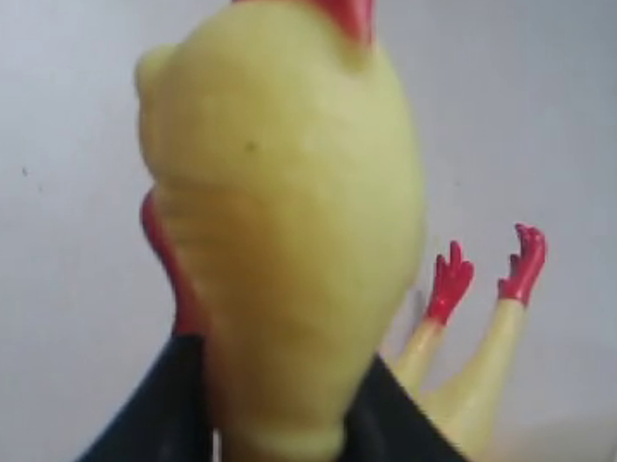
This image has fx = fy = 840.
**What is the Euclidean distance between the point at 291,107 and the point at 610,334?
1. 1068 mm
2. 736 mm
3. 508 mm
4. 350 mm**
3.

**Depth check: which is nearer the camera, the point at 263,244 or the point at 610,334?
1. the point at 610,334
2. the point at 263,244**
2.

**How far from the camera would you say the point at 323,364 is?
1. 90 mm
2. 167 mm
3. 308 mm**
1.

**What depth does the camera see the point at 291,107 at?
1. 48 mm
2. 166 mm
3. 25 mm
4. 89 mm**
4.

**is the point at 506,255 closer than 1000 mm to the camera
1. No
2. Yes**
2.

